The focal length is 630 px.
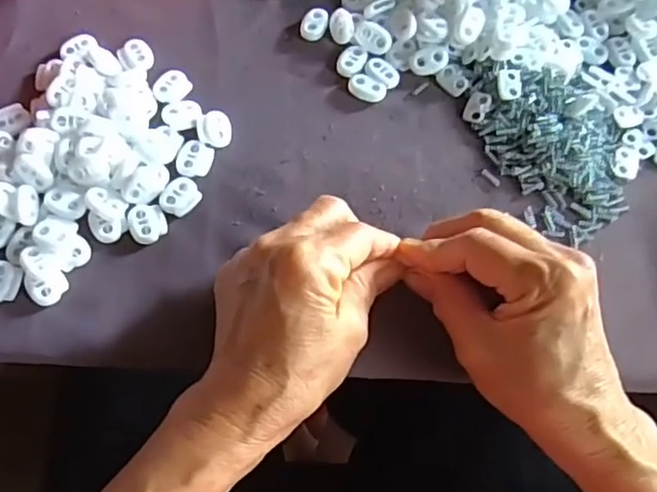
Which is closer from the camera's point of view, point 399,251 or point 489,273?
point 489,273

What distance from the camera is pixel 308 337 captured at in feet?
0.84

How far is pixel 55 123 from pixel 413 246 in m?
0.20

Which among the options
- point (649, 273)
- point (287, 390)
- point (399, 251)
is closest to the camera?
point (287, 390)

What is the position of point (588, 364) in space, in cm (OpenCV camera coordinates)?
(10.8, 5.0, 26.7)

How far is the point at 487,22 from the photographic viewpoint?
1.241 feet

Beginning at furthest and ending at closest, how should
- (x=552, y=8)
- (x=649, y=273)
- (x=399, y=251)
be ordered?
(x=552, y=8) → (x=649, y=273) → (x=399, y=251)

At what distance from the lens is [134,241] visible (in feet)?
1.07

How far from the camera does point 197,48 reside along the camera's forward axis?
379 millimetres

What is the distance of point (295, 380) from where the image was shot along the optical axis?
25.7 cm

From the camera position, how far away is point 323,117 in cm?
36.5

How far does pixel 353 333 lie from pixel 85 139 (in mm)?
181

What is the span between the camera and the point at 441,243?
11.58 inches

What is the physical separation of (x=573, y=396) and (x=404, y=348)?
10.6 cm

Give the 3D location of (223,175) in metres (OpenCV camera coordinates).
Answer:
(-0.059, -0.039, 0.345)

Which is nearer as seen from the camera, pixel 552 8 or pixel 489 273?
pixel 489 273

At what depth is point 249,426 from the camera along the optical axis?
0.824 feet

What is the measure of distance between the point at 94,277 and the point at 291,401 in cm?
13.3

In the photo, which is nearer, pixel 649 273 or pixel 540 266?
pixel 540 266

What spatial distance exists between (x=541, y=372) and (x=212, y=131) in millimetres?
212

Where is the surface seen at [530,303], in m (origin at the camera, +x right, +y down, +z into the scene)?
(0.083, 0.024, 0.263)

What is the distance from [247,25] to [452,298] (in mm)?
216

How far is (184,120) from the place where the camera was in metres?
0.35
